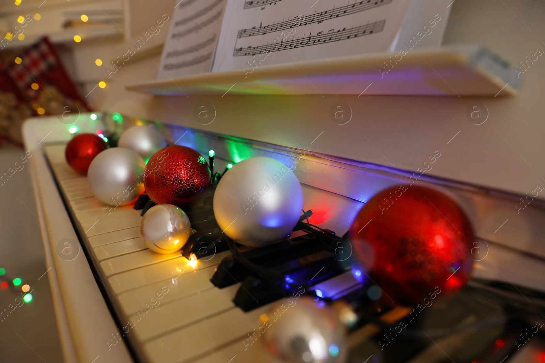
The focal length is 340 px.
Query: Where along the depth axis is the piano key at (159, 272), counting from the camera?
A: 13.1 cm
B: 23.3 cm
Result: B: 23.3 cm
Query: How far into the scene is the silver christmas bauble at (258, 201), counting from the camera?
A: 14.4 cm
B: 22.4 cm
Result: B: 22.4 cm
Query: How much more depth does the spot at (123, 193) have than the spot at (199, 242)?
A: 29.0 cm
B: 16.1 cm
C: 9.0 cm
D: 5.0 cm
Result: C: 9.0 cm
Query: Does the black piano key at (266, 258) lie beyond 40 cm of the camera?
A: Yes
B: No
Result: B: No
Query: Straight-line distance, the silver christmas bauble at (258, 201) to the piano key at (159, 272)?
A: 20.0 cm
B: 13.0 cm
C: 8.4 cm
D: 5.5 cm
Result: C: 8.4 cm
